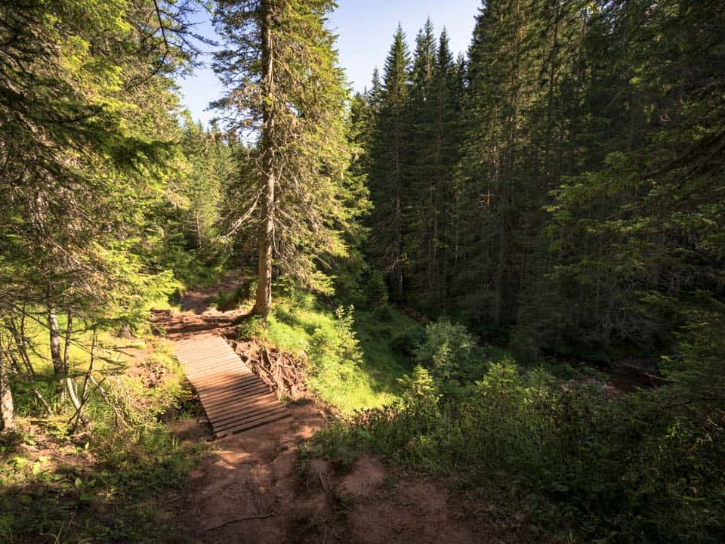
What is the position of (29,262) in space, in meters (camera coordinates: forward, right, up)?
(4.99, -5.18, 0.15)

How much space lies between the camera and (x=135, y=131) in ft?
33.0

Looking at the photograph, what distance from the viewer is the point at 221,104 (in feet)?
38.6

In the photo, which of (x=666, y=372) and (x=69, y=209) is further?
(x=666, y=372)

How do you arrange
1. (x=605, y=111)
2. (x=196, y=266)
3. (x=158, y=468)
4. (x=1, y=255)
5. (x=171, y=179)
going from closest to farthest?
(x=1, y=255), (x=158, y=468), (x=171, y=179), (x=605, y=111), (x=196, y=266)

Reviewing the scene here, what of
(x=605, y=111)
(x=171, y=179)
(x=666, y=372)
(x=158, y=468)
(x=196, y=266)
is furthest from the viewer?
(x=196, y=266)

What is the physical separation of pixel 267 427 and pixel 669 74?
1262 centimetres

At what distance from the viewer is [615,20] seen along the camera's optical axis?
556 centimetres

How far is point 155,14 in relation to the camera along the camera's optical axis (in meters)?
11.2

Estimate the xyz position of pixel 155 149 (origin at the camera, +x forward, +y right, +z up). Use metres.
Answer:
(3.65, -2.32, 1.37)

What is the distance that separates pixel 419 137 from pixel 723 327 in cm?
2496

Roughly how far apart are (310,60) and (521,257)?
18.4 metres

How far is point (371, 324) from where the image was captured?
21732mm

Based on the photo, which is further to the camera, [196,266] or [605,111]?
[196,266]

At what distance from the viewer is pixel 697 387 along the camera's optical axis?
561 cm

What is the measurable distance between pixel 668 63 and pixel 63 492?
1161 cm

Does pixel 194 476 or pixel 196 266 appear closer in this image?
pixel 194 476

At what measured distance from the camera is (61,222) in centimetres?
533

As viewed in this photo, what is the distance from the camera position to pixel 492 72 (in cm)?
2203

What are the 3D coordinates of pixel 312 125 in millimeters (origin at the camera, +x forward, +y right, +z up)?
(13084, -2010, 5795)

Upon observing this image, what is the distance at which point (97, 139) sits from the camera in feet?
11.9

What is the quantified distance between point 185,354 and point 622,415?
1247 cm

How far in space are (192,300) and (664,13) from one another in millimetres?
23805
